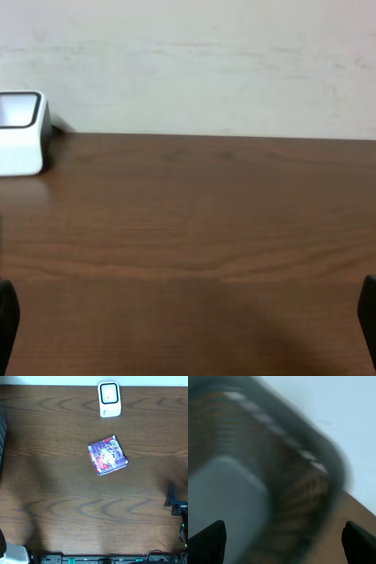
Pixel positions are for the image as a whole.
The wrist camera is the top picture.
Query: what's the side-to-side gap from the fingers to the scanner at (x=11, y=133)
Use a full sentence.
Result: Measured left/right from the fingertips, the scanner at (x=11, y=133) sits 23 centimeters left.
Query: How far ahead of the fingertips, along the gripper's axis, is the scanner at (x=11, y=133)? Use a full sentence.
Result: The fingertips would draw even with the scanner at (x=11, y=133) after a forward move of 36 centimeters.
